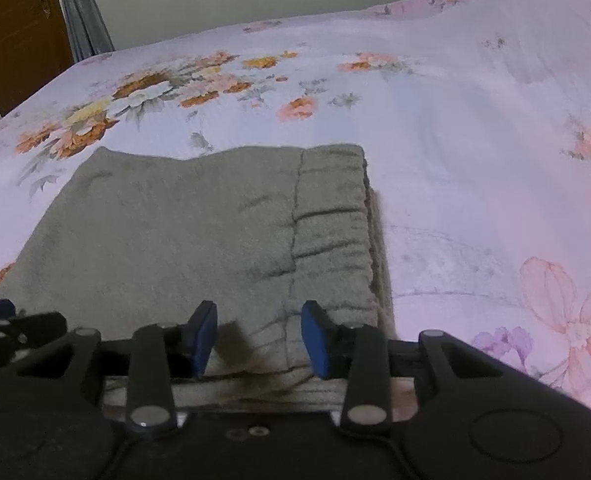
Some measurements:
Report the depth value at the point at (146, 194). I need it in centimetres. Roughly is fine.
Around 29 centimetres.

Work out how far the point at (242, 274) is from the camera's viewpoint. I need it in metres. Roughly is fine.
Depth: 0.21 metres.

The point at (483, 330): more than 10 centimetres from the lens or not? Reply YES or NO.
YES

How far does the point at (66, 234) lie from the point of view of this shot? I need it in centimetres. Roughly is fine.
Roughly 28 centimetres.

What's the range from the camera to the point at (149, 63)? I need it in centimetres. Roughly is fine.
Somewhere near 84 centimetres.

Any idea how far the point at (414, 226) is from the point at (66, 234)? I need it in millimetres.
299 millimetres or so.

